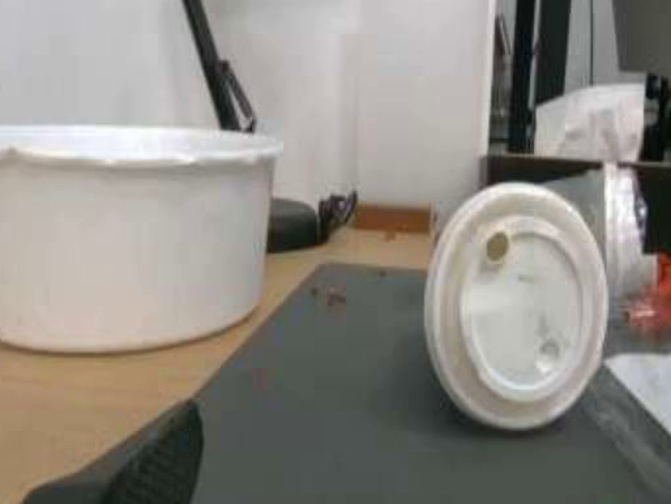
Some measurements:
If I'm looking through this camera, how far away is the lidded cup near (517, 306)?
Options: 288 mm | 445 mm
288 mm
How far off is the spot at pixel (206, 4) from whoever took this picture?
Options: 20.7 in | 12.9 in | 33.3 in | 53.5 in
33.3 in
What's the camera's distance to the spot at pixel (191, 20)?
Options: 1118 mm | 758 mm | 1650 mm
758 mm
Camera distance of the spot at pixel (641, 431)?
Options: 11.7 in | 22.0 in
11.7 in
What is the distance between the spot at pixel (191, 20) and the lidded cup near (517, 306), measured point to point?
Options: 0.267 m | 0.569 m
0.569 m
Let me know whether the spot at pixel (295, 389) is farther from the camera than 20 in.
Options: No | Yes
No
